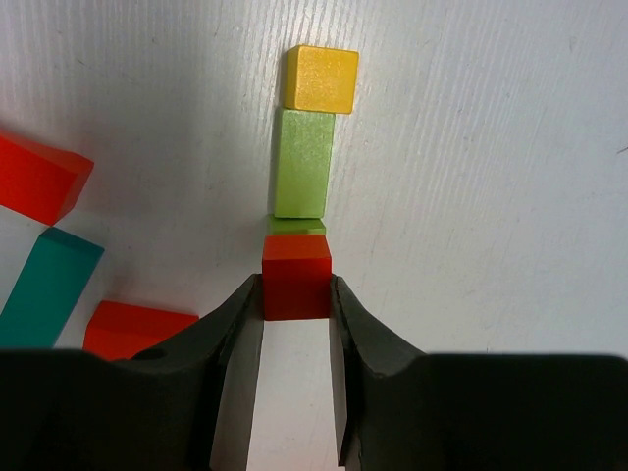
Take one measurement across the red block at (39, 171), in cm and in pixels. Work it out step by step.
Physical span ~ 2.8 cm
Edges: (26, 215), (47, 146)
Span in pixels = sqrt((47 - 26)**2 + (215 - 146)**2) = 72 px
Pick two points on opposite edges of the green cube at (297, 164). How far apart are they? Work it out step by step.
Physical span ~ 2.4 cm
Edges: (277, 163), (329, 166)
Span in pixels = sqrt((329 - 277)**2 + (166 - 163)**2) = 52 px
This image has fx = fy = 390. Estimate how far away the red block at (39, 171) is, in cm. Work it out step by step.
Depth = focal length * physical span / span in pixels = 390 * 2.8 / 72 = 15.2 cm
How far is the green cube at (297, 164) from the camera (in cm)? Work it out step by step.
Depth = focal length * physical span / span in pixels = 390 * 2.4 / 52 = 18.0 cm
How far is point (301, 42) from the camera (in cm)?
16.8
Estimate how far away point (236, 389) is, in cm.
8.9
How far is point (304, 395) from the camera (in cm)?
24.4
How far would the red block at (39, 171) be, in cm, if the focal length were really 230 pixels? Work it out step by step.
Depth = focal length * physical span / span in pixels = 230 * 2.8 / 72 = 8.9 cm
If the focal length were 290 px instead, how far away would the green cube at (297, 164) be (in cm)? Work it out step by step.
Depth = focal length * physical span / span in pixels = 290 * 2.4 / 52 = 13.4 cm
